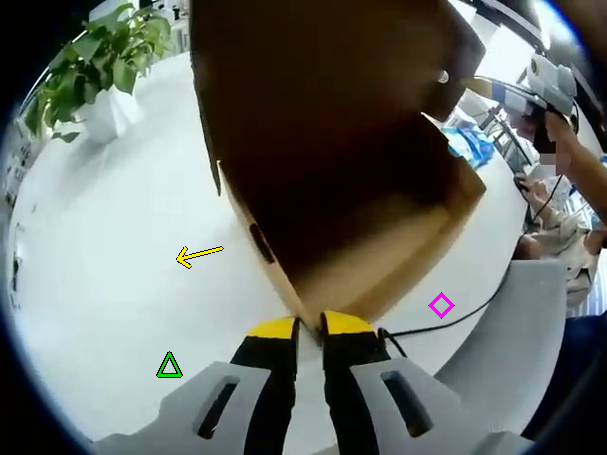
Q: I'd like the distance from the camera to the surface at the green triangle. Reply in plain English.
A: 13.3 cm from the camera.
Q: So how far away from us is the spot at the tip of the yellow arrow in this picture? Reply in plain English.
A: It's about 18.6 cm away.
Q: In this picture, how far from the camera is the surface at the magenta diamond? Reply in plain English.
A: 20.9 cm.
